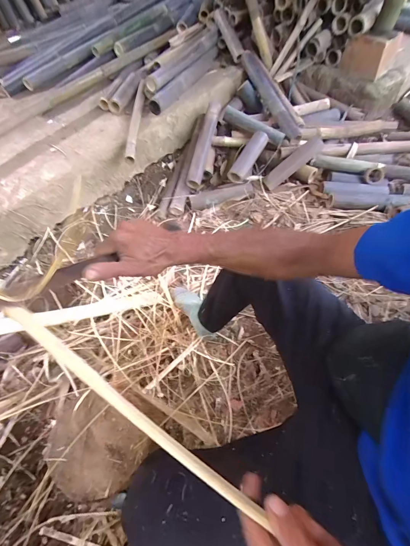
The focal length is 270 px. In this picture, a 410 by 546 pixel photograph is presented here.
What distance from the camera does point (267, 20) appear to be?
4.924 ft

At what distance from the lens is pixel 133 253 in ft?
1.283

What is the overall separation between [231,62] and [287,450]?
1930mm

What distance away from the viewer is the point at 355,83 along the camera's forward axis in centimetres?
158.1

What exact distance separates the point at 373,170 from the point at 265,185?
529 mm

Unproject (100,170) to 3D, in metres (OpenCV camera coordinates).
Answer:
(-0.488, -0.479, 1.270)

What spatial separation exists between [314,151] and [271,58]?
71.5 cm

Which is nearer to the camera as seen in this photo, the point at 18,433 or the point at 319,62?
the point at 18,433

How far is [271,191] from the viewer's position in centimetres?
139.4

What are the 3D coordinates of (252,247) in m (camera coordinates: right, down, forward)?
(0.072, -0.039, 0.416)

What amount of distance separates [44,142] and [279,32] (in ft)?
4.726

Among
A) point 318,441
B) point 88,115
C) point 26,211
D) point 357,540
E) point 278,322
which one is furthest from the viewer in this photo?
point 88,115

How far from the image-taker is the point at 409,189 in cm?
133.4

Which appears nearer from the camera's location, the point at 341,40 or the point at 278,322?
the point at 278,322

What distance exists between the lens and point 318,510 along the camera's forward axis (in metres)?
0.378

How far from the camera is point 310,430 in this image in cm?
47.6

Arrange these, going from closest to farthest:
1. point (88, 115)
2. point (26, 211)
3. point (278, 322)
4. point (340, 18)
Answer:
1. point (278, 322)
2. point (26, 211)
3. point (88, 115)
4. point (340, 18)

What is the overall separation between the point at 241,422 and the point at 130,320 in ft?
1.744

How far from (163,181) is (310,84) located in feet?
3.660

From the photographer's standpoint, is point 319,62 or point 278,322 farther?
point 319,62

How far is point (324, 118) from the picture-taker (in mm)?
1560

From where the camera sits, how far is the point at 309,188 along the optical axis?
4.542 ft

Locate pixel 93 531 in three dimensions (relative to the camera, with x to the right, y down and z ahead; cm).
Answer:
(-29.9, 69.5, 73.1)
